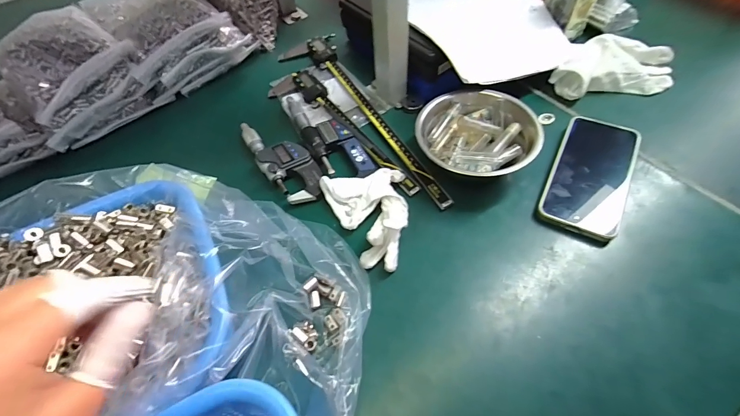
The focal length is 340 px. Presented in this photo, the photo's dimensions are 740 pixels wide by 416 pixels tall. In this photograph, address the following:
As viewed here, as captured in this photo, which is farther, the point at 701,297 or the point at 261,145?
the point at 261,145

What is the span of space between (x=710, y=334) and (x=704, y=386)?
4.6cm

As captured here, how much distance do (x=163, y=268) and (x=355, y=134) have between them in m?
0.255

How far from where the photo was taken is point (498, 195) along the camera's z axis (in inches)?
14.89

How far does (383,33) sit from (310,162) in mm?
169

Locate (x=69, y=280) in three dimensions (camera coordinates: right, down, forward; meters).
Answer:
(-0.152, 0.036, 0.173)

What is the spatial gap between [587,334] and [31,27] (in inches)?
28.74

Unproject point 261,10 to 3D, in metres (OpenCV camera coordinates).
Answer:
(-0.176, -0.321, 0.556)

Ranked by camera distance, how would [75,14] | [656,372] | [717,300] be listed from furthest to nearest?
[75,14] → [717,300] → [656,372]

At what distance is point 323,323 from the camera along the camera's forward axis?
0.309m

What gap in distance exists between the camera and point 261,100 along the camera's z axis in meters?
0.501

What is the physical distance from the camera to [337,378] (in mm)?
266

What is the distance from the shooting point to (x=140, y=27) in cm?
46.6

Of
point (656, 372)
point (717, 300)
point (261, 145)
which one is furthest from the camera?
point (261, 145)

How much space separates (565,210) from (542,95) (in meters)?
0.196

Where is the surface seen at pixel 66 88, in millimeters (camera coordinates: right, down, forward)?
(-374, -147, 423)

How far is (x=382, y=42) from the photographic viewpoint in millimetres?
397

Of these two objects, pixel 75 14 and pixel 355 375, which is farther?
pixel 75 14

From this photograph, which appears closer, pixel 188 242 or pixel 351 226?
pixel 188 242

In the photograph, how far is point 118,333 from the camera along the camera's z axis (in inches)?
6.72

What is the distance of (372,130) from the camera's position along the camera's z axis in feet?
1.465

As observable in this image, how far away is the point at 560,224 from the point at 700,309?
127 millimetres

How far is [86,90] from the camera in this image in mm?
445
